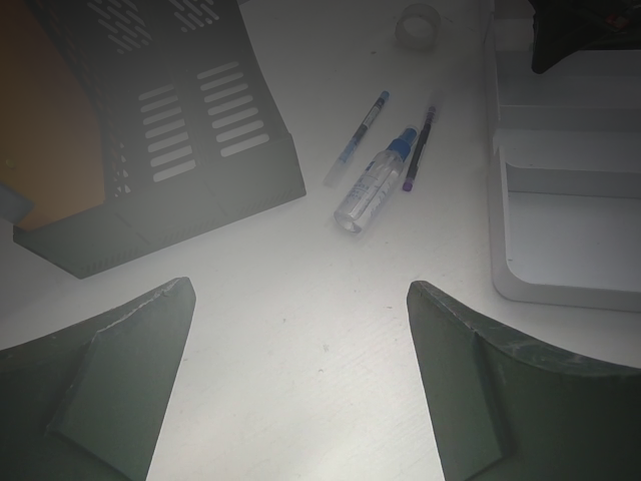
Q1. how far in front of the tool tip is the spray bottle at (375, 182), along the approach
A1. 0.200 meters

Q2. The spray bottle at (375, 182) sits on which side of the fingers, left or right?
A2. Right

